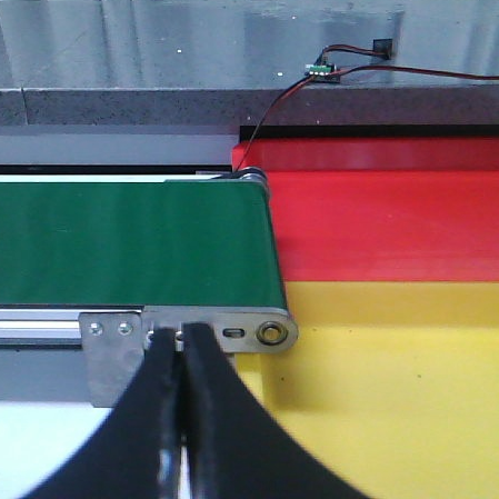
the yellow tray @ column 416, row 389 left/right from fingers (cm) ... 13.4 to the right
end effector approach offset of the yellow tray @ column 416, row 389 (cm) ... 15.9
